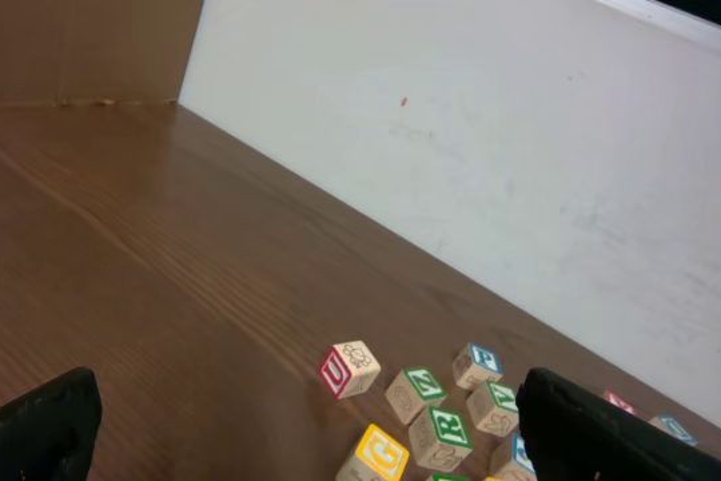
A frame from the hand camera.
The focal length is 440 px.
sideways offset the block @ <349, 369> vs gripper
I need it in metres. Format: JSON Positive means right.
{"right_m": 0.032}
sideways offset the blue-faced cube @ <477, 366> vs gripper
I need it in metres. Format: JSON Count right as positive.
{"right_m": 0.154}
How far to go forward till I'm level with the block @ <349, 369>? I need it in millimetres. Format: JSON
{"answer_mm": 176}
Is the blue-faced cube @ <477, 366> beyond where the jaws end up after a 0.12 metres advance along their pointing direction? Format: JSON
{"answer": true}
